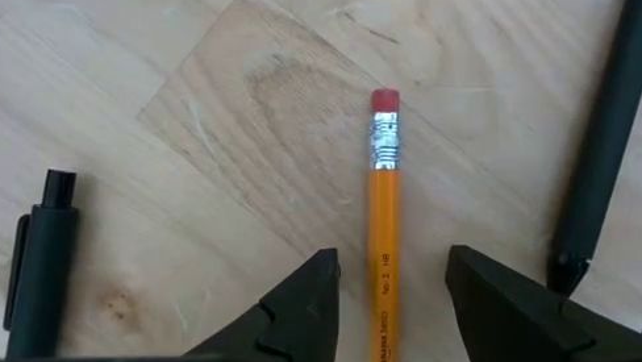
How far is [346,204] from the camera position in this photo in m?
0.109

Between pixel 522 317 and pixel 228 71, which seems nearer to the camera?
pixel 522 317

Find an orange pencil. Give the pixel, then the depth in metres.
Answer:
[383, 254], 0.105 metres

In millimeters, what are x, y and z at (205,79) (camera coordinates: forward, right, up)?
(113, -29, 26)

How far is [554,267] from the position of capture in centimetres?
10.0

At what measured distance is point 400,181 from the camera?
0.108 metres

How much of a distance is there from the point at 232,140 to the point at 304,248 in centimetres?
3.3

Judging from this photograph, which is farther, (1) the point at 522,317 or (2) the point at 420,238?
(2) the point at 420,238

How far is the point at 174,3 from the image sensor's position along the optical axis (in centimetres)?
11.4

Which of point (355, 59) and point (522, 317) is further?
point (355, 59)

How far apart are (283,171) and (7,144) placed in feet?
0.240

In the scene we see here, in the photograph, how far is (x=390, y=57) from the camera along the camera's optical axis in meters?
0.109

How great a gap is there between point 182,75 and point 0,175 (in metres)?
0.054

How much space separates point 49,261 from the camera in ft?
0.355

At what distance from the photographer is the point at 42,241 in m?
0.108

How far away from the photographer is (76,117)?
0.115 metres

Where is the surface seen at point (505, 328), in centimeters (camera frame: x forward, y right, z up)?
(7.3, 3.3, -2.6)

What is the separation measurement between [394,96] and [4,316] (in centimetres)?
11.1
